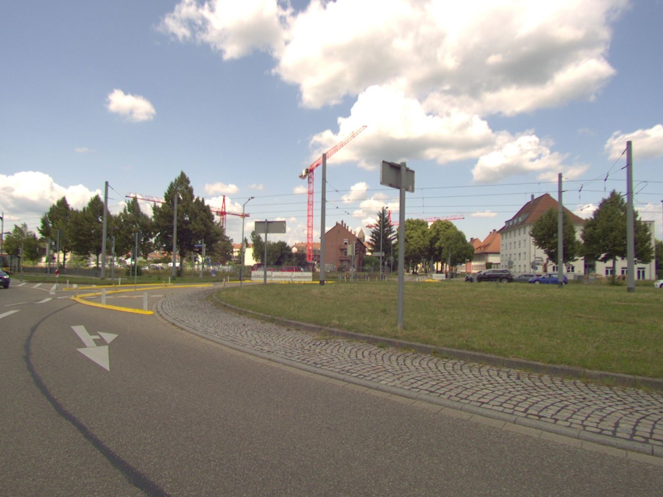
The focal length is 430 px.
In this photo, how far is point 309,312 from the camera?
10605mm

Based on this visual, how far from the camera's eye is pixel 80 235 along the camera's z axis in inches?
2663

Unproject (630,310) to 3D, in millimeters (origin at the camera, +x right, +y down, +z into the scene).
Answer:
(7915, 1610, 12286)

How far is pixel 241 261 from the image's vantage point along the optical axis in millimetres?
54674

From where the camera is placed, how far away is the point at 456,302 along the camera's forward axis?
13.1 meters

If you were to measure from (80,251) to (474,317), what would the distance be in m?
74.2

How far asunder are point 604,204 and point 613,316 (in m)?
57.8

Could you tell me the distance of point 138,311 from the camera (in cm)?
1232

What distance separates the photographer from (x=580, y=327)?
890 cm

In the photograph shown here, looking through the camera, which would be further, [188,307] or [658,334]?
[188,307]

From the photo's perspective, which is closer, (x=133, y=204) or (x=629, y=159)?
(x=629, y=159)

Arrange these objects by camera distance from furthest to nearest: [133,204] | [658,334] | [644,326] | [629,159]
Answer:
[133,204] → [629,159] → [644,326] → [658,334]

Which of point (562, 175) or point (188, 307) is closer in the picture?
point (188, 307)

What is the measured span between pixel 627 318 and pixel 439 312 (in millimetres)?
3989

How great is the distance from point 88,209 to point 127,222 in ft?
38.0

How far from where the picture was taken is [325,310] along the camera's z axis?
1123 centimetres

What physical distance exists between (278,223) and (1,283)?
63.4ft

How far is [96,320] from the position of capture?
1080cm

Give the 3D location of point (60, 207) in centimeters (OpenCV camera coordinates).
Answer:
(-4910, -729, 7394)

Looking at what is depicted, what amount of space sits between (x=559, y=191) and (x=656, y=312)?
25.8 metres

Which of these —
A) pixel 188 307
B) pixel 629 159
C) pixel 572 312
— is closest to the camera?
pixel 572 312

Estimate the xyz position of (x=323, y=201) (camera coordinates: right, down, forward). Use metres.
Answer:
(-0.59, -3.02, 28.53)

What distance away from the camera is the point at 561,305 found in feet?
42.8
